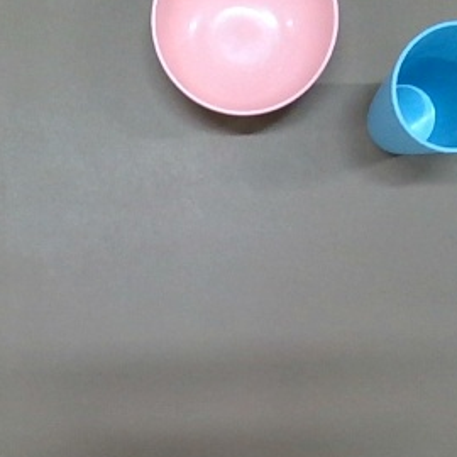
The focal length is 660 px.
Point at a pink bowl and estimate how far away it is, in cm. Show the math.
Location: (244, 5)
Edge pixels: (151, 18), (337, 18)
Size in the image = 337 − 151 = 186 px
Physical size ≈ 13.7 cm
Distance from the camera = focal length × physical size / size in the image = 660 × 13.7 / 186 = 48.6 cm
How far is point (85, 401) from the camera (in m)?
0.561
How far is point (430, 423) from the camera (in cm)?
55.5
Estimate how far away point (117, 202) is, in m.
0.541
